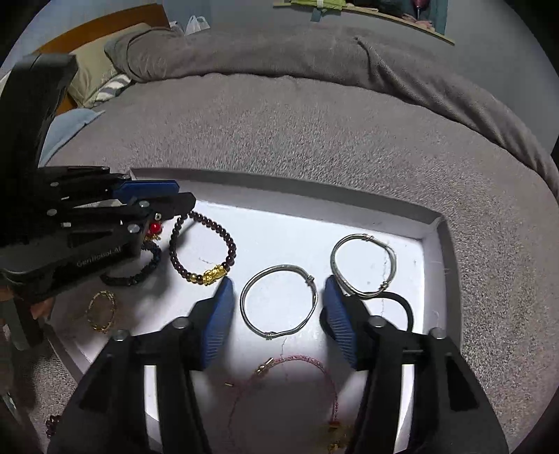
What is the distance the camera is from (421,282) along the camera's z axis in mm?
125

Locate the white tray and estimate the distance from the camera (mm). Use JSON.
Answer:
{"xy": [432, 224], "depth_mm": 126}

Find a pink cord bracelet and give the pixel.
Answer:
(297,381)

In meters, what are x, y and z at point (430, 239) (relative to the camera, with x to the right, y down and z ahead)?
(0.113, 0.008, 0.129)

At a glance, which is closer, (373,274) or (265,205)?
(373,274)

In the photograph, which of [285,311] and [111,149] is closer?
[285,311]

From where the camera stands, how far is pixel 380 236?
0.491 feet

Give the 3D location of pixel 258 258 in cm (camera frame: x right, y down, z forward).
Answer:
(-1.3, 2.1, 15.0)

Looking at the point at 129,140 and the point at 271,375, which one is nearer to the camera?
the point at 271,375

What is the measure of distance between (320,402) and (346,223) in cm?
12.4

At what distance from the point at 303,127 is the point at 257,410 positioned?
29.5 centimetres

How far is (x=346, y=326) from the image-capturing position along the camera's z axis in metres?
0.082

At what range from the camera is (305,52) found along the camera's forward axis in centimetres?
38.2

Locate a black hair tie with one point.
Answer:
(402, 307)

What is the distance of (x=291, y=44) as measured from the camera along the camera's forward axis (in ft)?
1.270

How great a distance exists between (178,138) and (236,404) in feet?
1.046

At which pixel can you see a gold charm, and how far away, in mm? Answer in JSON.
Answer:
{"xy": [215, 274], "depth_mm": 143}

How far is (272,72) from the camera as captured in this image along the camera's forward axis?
0.425 m

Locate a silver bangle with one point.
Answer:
[280,302]

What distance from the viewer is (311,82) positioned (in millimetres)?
389

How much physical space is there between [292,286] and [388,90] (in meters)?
0.462

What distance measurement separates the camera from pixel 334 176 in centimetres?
19.9
